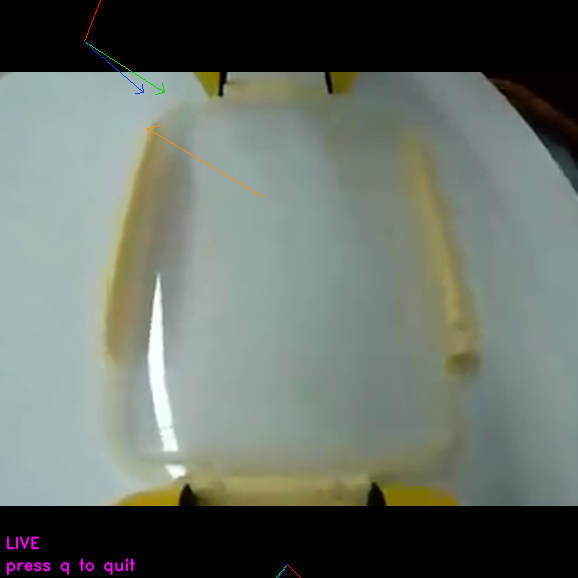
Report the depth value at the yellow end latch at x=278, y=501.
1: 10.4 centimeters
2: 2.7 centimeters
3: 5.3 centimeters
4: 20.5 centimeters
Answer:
1
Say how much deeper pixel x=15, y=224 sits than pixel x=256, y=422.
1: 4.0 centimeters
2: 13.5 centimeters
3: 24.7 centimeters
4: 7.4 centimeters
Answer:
1
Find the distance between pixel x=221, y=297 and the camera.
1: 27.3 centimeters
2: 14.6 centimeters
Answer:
2
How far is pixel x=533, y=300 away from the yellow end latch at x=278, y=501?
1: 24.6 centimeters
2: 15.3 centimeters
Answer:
2
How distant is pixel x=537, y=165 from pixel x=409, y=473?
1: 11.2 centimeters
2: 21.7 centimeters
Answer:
2
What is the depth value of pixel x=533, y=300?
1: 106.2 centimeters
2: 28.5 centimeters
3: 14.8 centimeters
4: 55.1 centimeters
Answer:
3
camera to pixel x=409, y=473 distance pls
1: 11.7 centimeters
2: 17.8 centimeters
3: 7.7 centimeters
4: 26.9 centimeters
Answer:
1
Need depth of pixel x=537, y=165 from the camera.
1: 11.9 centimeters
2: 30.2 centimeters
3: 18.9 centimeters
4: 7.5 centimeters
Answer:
3
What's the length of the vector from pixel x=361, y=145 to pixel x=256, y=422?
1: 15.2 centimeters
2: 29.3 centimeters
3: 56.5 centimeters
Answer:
1
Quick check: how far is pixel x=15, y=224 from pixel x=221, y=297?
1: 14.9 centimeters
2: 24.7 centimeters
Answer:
1
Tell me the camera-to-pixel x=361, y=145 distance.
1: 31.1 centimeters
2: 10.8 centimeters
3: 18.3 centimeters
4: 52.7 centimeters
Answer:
3
